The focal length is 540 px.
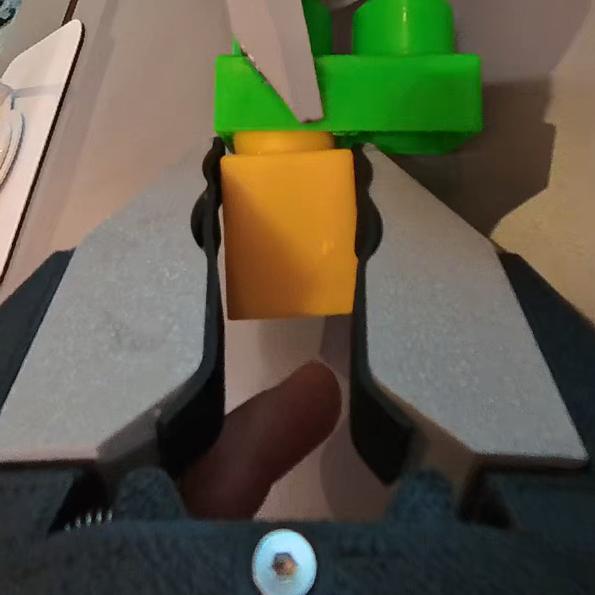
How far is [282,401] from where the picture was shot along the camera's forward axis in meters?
0.13

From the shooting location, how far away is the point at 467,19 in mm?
153

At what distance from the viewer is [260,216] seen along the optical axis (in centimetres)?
12.1

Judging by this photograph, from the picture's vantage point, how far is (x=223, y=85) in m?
0.12

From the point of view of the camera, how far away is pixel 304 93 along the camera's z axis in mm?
113

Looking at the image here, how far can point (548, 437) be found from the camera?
0.229 ft

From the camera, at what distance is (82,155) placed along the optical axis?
31.8cm

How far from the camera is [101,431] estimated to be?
69 mm
